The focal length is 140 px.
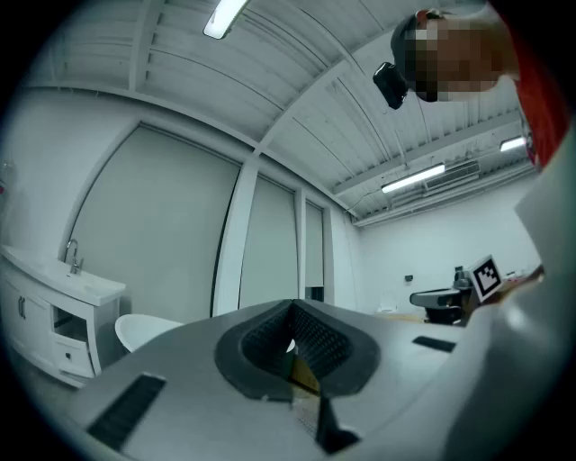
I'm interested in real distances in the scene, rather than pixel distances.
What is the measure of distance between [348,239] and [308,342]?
126.18 inches

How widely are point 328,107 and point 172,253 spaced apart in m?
2.342

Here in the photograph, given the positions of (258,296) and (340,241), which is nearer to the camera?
(258,296)

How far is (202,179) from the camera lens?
4.571 ft

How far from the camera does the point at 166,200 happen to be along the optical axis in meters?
1.086

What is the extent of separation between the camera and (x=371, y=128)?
4.713 ft

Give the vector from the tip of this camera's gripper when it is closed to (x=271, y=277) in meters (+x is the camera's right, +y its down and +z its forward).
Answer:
(-0.220, 0.523, 1.499)

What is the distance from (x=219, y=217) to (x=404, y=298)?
381.2 centimetres

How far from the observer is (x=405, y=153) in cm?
158.7

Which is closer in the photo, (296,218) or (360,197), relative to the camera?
(296,218)

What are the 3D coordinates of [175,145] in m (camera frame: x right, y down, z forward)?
(-1.393, -1.061, 1.224)

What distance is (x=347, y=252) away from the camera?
2816 millimetres

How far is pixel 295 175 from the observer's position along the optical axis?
2238mm

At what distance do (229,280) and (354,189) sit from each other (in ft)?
8.324

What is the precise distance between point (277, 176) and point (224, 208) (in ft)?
3.283

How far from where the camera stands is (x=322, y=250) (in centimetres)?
257.6

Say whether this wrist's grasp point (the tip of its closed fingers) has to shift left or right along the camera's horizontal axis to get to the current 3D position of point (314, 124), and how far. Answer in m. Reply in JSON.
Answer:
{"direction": "right", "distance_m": 0.333}

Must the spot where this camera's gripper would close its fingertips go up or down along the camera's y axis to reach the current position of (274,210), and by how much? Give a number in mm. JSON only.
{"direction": "up", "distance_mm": 356}

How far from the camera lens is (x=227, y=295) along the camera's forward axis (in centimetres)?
117.8

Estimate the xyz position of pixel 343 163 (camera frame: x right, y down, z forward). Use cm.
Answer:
(92.1, -114.0, 205.9)

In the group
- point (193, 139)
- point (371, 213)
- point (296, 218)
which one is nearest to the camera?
point (193, 139)

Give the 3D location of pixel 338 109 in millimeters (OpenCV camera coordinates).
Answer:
(617, -1497, 1280)

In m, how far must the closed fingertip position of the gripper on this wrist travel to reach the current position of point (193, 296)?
1.432

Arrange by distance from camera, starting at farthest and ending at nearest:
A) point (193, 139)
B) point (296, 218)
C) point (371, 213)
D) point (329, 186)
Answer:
1. point (371, 213)
2. point (329, 186)
3. point (296, 218)
4. point (193, 139)

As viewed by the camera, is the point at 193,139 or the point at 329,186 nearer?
the point at 193,139

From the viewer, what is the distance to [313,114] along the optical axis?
4.517 ft

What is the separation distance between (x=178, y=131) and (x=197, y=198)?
3.253 feet
